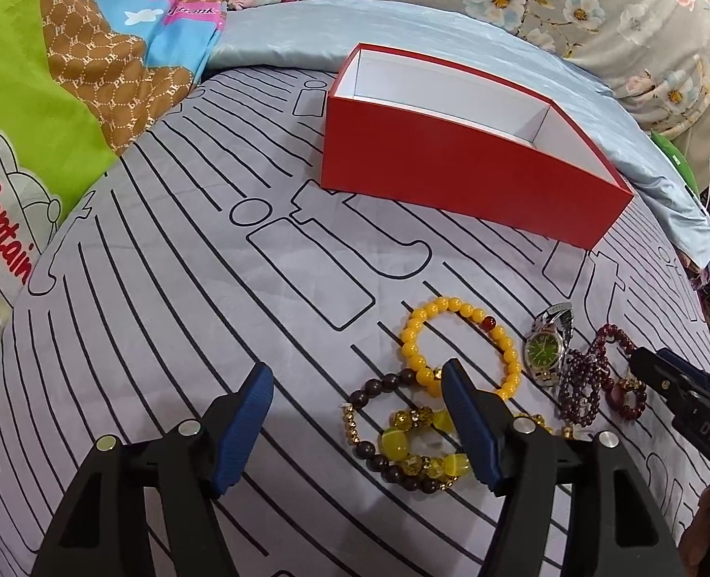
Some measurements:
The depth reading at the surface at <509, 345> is 0.148 meters.
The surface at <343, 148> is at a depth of 0.170 meters.
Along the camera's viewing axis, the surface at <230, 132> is 0.226 meters out.
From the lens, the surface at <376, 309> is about 0.154 meters away.
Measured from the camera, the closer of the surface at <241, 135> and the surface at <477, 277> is the surface at <477, 277>.
